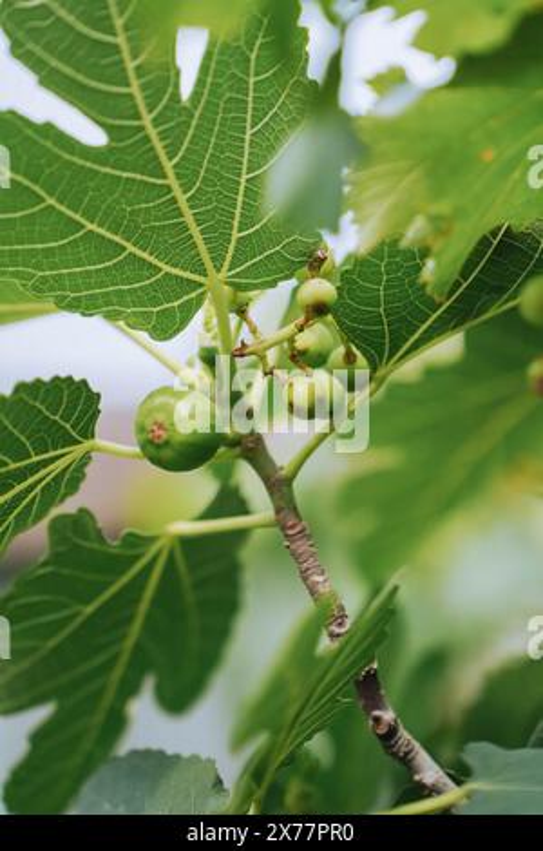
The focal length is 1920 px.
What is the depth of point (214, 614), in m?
0.832
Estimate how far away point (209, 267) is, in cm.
64.7
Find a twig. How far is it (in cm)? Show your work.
Position in the image: (339, 620)
Endpoints: (248, 439), (429, 793)
Apparent span = sqrt((429 - 248)^2 + (793 - 439)^2) = 398 px
Physical span: about 13.4 cm
Distance = focal length * physical span / apparent span = 1920 * 13.4 / 398 = 64.6 cm
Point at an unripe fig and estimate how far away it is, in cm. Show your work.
Position in the image: (176, 430)
Endpoints: (147, 397), (205, 462)
Apparent span = sqrt((205 - 147)^2 + (462 - 397)^2) = 87 px
Physical span: about 2.9 cm
Distance = focal length * physical span / apparent span = 1920 * 2.9 / 87 = 64.0 cm
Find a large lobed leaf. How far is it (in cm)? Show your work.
Position in the image: (304, 696)
Endpoints: (230, 810), (391, 587)
Apparent span = sqrt((391 - 230)^2 + (810 - 587)^2) = 275 px
Physical span: about 8.9 cm
Distance = focal length * physical span / apparent span = 1920 * 8.9 / 275 = 62.1 cm
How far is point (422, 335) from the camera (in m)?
0.668
